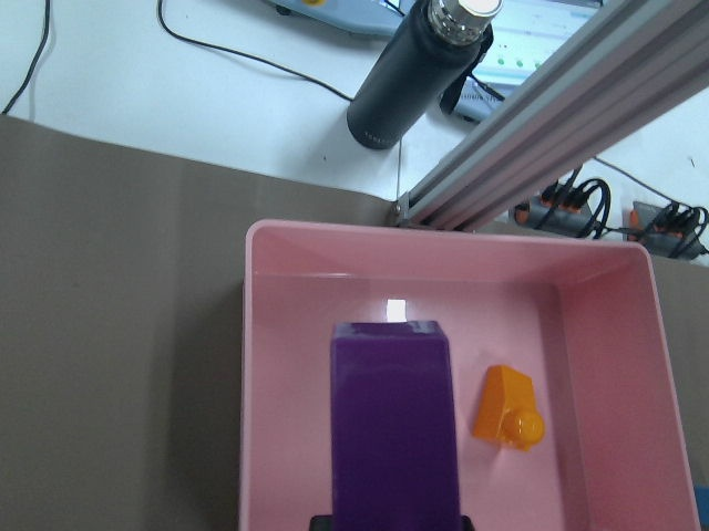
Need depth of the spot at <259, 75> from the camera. Looks like 23.0 inches.
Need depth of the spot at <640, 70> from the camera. Looks like 9.6 inches.
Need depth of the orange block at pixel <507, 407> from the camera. Looks like 16.3 inches.
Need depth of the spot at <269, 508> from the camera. Looks like 14.7 inches.
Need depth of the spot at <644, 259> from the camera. Looks like 16.4 inches.
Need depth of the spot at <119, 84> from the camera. Looks like 20.9 inches.
